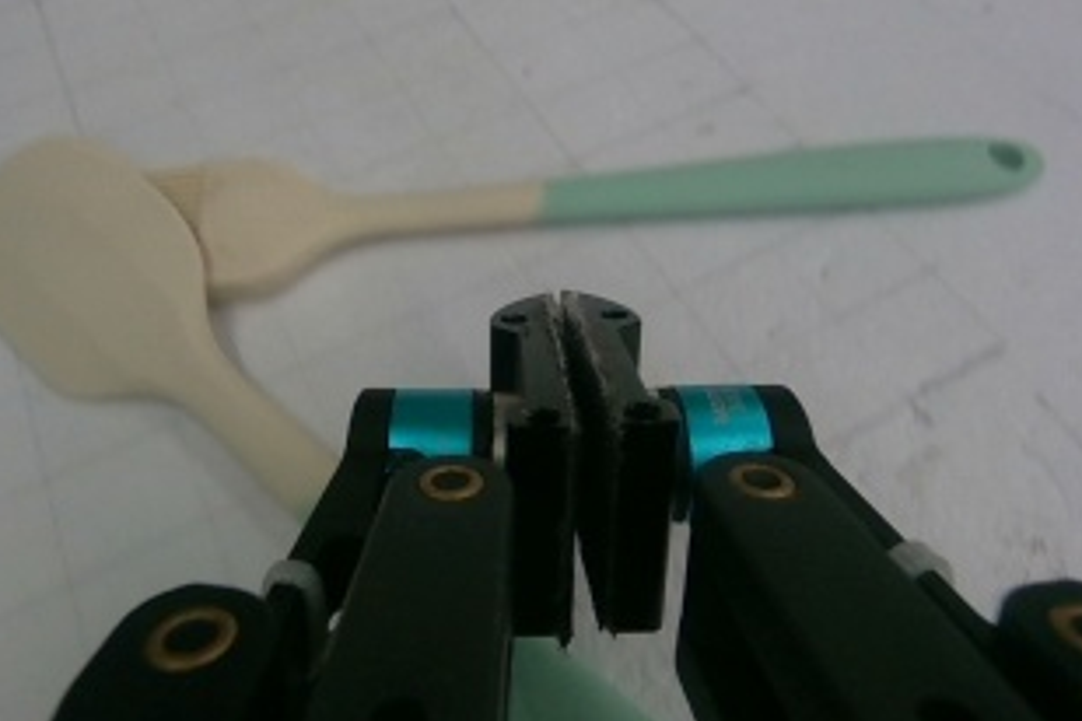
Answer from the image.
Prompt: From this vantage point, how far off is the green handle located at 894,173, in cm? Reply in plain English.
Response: 15.6cm.

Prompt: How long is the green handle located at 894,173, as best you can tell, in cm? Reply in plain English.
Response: Roughly 10.5cm at its longest.

